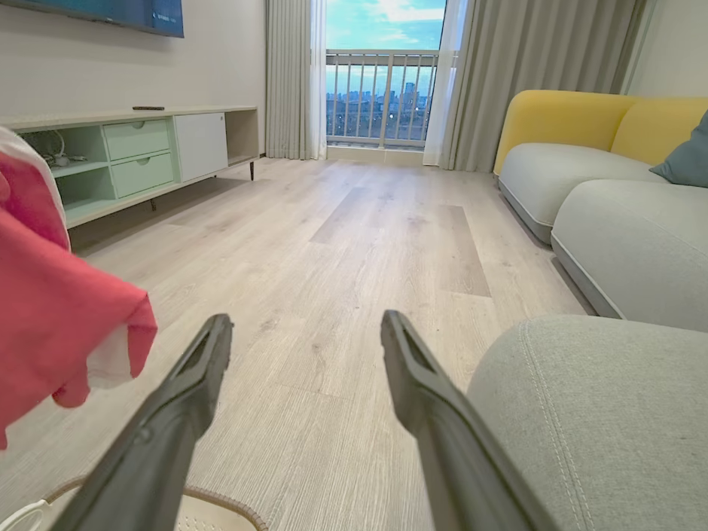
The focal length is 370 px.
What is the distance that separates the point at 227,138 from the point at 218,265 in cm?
138.6

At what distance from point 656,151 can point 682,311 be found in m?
1.651

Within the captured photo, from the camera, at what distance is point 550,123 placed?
2.617 m

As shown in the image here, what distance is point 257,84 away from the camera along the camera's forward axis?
10.882ft

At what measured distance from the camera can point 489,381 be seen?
0.485 meters

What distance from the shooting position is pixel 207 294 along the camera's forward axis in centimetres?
115.6

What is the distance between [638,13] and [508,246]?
8.922 feet

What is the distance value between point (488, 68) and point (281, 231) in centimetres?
265.4

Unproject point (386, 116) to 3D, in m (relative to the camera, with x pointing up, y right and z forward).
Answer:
(1.459, 0.315, 3.726)

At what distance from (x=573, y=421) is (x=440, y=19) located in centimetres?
391.2

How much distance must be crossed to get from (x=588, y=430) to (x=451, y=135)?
138.96 inches

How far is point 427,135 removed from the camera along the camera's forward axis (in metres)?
3.647

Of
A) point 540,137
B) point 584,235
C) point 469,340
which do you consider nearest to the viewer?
point 469,340

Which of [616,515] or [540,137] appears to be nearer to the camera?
[616,515]

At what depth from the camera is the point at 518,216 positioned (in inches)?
84.16

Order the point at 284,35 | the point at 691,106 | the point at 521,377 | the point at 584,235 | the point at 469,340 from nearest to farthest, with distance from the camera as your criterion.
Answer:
the point at 521,377 < the point at 469,340 < the point at 584,235 < the point at 691,106 < the point at 284,35

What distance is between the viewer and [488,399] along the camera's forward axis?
45.8cm

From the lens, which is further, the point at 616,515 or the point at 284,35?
the point at 284,35

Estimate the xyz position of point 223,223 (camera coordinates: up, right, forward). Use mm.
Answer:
(208, -644, 1787)

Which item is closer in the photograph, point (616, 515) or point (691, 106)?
point (616, 515)

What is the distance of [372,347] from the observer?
99.2 cm

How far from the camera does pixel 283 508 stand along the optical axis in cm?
58.7

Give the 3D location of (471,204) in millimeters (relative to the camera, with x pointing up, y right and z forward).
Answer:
(371, 704, 2391)
